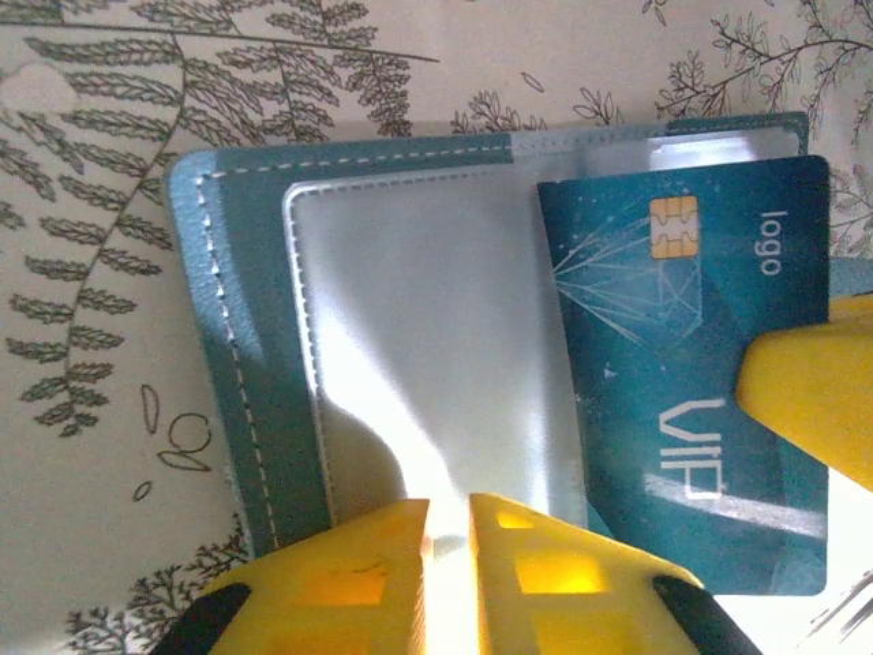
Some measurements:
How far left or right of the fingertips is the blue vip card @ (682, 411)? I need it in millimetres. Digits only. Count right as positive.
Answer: 45
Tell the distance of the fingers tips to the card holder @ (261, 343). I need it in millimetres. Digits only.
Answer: 46
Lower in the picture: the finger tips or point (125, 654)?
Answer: point (125, 654)
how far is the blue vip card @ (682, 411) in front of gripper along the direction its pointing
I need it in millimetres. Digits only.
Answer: 17
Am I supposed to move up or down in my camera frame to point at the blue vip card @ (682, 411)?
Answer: up
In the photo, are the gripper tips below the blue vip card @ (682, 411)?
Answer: yes
